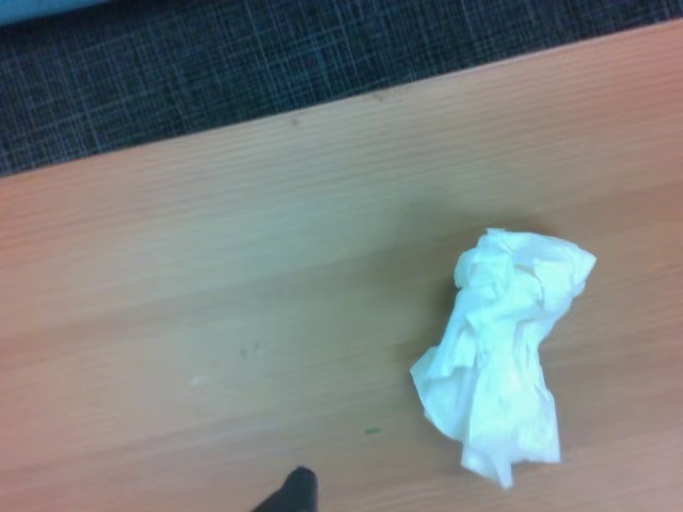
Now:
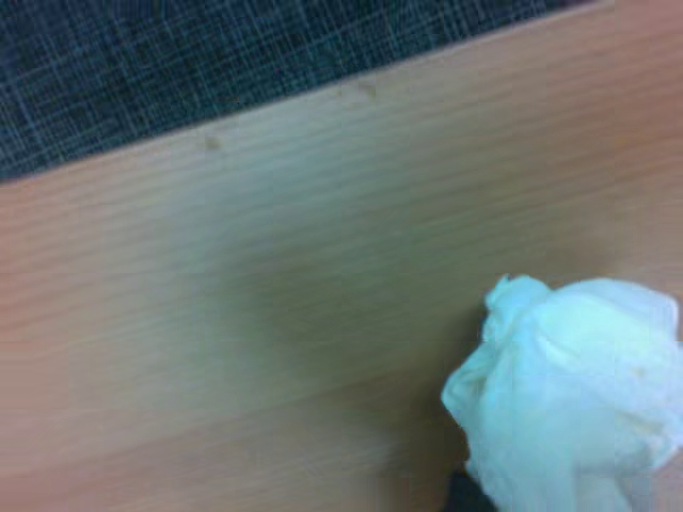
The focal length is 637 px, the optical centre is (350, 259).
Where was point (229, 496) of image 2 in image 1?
[299, 311]
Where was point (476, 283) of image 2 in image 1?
[423, 212]
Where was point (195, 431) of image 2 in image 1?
[286, 277]
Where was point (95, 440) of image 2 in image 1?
[238, 278]
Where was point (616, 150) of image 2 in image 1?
[488, 154]
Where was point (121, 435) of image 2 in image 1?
[250, 277]
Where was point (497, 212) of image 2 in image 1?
[434, 180]
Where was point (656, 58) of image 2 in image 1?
[507, 114]
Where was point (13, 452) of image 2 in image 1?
[197, 282]
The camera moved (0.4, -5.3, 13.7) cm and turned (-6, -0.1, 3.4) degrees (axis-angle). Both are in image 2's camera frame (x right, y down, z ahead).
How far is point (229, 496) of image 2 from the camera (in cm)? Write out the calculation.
In image 1: (299, 311)
Lens distortion: small
Without the rotation = (299, 311) rotated by (6, 0.1, -3.4) degrees = (301, 247)
Parallax in y = 247 - 496 = -249 px
Pixels from centre = 247 - 259 = -12 px
Depth = (focal length × move down - pixels from centre × move ahead) / parallax = (637 × (-5.3) - (-12) × 13.7) / (-249) = (-3376.1 - (-164.4)) / (-249) = -3211.7 / (-249) = 12.9 cm
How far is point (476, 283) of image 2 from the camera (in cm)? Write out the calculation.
In image 1: (423, 212)
Lens distortion: small
Without the rotation = (423, 212) rotated by (6, 0.1, -3.4) degrees = (420, 140)
Parallax in y = 140 - 283 = -143 px
Pixels from centre = 140 - 259 = -119 px
Depth = (focal length × move down - pixels from centre × move ahead) / parallax = (637 × (-5.3) - (-119) × 13.7) / (-143) = (-3376.1 - (-1630.3)) / (-143) = -1745.8 / (-143) = 12.2 cm
